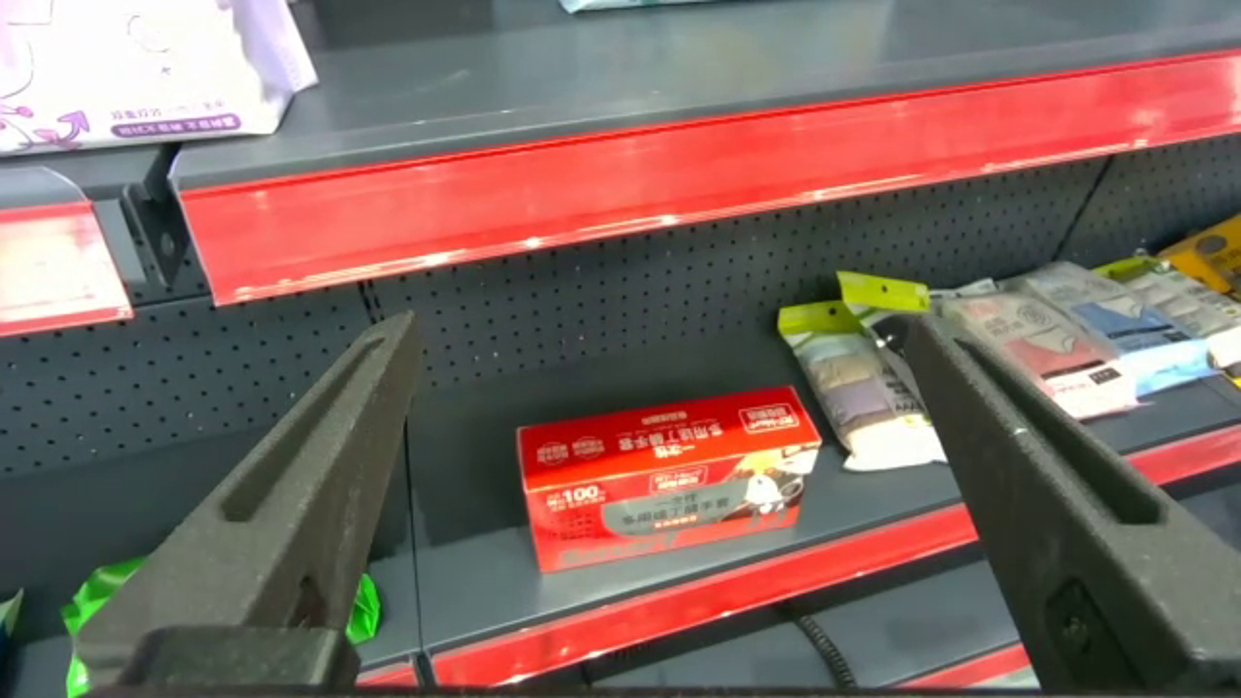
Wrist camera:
How far from the camera would you say the red box at (673, 475) is in centimeters?
Roughly 49.3 centimeters.
I need the length of the red box at (673, 475). Measure in centimeters.
Roughly 23.2 centimeters.
